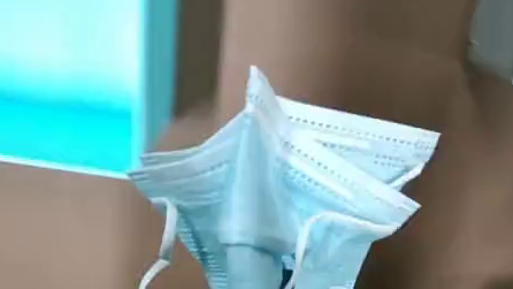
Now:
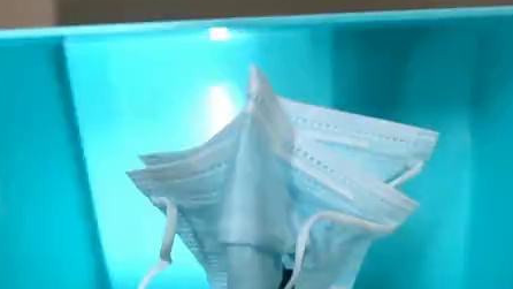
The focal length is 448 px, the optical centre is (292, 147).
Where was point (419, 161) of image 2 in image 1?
moved
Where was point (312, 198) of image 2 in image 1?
moved
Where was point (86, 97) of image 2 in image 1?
out of view
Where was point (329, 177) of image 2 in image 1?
moved
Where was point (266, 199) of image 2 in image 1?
moved
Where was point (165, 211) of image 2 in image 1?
moved
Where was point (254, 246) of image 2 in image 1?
moved
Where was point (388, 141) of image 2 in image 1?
moved
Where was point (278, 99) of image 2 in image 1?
moved
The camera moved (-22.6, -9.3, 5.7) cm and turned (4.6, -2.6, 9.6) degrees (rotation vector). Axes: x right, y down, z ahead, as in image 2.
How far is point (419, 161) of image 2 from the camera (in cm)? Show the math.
Same point in image 1: it moved, so can't triangulate
Depth: about 15.4 cm
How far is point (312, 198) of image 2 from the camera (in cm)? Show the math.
Same point in image 1: it moved, so can't triangulate
Depth: about 14.0 cm
